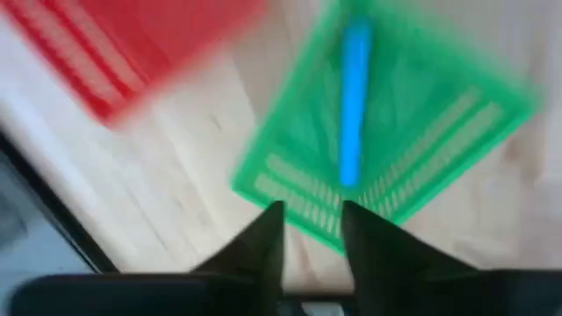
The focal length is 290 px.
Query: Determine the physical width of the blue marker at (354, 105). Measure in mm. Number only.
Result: 16
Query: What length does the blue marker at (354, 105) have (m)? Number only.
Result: 0.12
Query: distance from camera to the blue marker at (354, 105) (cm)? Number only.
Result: 19
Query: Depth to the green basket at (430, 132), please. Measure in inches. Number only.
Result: 8
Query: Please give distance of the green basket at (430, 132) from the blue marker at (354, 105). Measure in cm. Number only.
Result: 6
